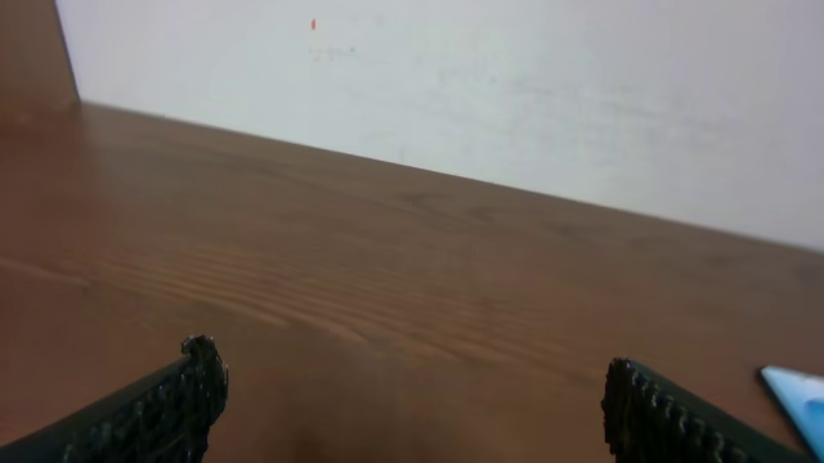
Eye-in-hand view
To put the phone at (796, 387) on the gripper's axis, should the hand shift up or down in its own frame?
down

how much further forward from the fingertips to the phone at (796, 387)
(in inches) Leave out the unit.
7

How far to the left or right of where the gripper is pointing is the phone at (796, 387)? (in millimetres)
318 right

